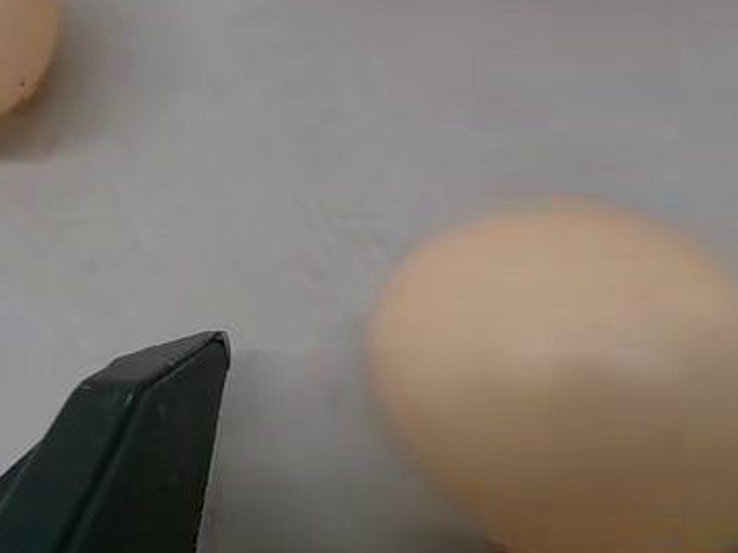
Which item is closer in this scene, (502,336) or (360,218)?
(502,336)

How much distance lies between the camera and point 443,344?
76mm

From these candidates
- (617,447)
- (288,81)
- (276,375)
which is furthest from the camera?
(288,81)

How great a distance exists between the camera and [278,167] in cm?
12.0

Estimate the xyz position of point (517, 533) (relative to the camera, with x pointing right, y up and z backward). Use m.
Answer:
(0.014, -0.025, -0.077)

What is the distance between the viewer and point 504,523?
77 millimetres

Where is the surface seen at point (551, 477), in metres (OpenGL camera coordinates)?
(0.017, -0.019, -0.072)

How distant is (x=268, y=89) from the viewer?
0.129m

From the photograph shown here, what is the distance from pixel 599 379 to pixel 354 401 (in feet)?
0.124

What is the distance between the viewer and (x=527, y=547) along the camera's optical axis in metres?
0.078

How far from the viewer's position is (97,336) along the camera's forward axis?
0.106 m

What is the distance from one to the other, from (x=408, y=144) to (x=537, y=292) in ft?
0.175

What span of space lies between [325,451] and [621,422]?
3.9 centimetres

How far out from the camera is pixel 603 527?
7.3cm

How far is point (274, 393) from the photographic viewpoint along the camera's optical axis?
0.331ft

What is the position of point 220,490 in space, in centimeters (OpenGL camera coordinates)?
(-1.7, -2.5, -9.4)

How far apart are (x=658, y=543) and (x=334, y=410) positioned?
0.138 ft

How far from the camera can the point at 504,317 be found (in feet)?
0.245

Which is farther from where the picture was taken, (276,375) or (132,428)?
(276,375)

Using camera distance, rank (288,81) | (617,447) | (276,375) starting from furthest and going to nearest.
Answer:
(288,81)
(276,375)
(617,447)

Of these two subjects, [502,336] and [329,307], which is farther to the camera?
[329,307]
